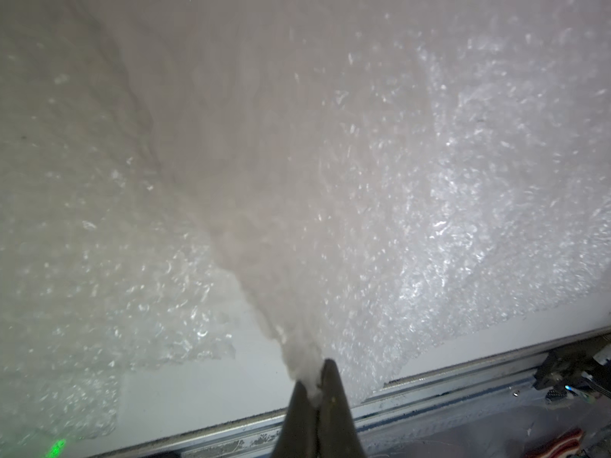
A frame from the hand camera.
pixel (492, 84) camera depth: 4.7 in
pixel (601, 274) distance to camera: 9.0 in
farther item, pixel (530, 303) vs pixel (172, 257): pixel (530, 303)
